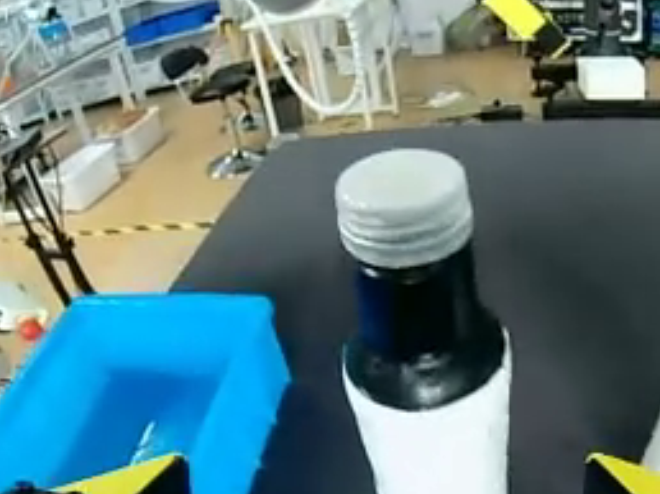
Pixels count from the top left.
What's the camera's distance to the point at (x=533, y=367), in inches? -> 13.2 in, roughly.
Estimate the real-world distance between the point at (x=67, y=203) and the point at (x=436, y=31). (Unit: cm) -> Straight line: 280.1 cm.
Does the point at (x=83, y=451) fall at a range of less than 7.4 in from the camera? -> no
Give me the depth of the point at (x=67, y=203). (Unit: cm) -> Its depth is about 269.1 cm.
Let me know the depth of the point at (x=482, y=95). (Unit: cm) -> About 290.2 cm.
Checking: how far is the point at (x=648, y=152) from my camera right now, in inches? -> Close to 21.3 in.
